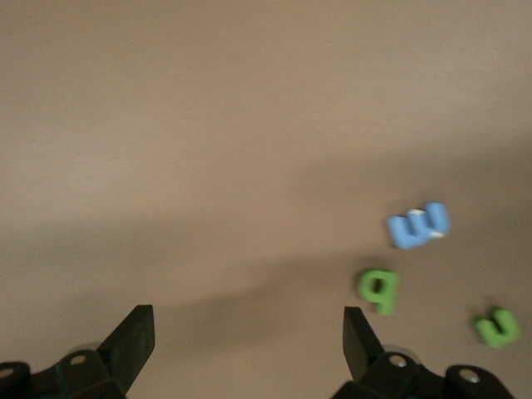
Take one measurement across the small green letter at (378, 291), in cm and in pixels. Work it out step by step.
True span ~ 2.8 cm
Opposite edges: (358, 288), (396, 294)
Span in pixels = sqrt((396 - 358)**2 + (294 - 288)**2) = 38 px
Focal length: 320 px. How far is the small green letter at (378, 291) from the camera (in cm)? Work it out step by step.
Depth = focal length * true span / span in pixels = 320 * 2.8 / 38 = 23.6 cm
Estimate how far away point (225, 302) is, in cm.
23.7
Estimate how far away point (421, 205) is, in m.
0.227
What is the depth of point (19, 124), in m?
0.223
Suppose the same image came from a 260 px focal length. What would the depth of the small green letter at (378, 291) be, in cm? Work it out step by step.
Depth = focal length * true span / span in pixels = 260 * 2.8 / 38 = 19.2 cm
